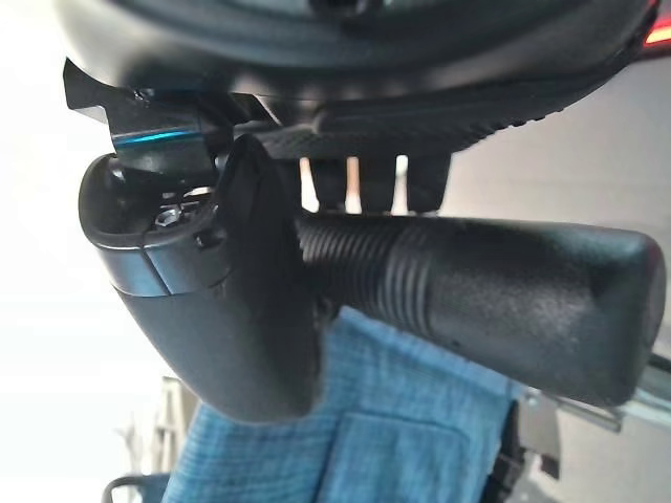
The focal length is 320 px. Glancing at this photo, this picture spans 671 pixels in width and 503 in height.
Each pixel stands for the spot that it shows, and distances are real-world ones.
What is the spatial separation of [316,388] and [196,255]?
0.07m

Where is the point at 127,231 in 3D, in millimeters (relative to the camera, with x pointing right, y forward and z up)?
(-42, 64, 6)

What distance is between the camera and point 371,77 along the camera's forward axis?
5.2 centimetres

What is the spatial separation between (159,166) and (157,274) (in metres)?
0.02

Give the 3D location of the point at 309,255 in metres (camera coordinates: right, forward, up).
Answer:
(-0.008, 0.099, 0.002)

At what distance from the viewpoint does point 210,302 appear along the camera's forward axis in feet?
0.22

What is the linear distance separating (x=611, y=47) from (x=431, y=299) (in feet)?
0.18

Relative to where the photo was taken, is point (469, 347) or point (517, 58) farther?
point (469, 347)

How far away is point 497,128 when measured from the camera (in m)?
0.07

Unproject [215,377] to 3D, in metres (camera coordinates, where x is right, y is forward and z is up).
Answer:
(-0.031, 0.082, -0.030)

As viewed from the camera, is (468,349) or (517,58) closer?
(517,58)

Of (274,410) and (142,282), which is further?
(274,410)

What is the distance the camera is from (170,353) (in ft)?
0.25

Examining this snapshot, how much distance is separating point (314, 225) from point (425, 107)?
52mm

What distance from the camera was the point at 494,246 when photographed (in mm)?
72

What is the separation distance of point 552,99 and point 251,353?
0.282 feet

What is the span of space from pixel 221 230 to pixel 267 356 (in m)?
0.04

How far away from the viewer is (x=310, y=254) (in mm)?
99

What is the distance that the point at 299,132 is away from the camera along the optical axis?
0.08 metres

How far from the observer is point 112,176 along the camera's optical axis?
6.4 centimetres

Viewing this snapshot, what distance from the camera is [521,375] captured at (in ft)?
0.24
